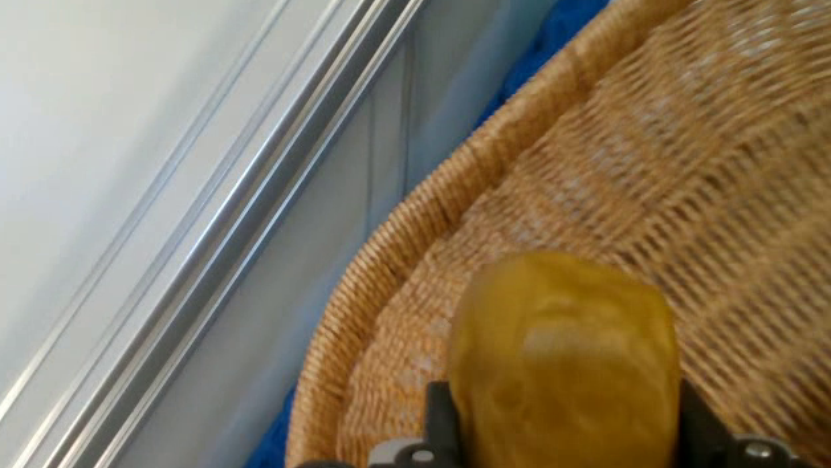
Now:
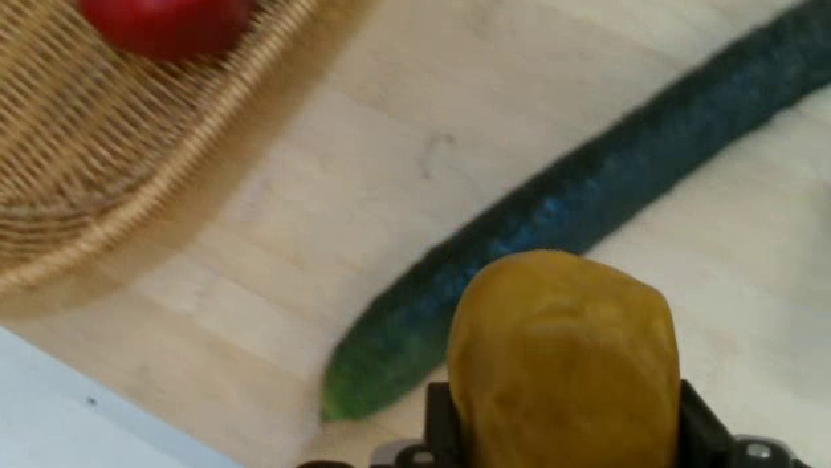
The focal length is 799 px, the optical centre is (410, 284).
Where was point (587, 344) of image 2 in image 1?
moved
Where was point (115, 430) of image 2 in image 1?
out of view
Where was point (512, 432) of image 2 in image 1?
moved
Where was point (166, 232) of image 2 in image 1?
out of view
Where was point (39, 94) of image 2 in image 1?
out of view
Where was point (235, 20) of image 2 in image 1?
out of view
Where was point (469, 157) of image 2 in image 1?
out of view
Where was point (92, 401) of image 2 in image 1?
out of view
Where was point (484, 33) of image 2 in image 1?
out of view
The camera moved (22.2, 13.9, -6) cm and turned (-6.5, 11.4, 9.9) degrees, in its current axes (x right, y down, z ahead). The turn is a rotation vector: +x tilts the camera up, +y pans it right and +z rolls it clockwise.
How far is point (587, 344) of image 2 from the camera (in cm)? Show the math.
Same point in image 1: it moved, so can't triangulate
Depth ≈ 15.2 cm
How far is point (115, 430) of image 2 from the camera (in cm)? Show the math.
Same point in image 1: out of view, so can't triangulate
Depth ≈ 36.3 cm
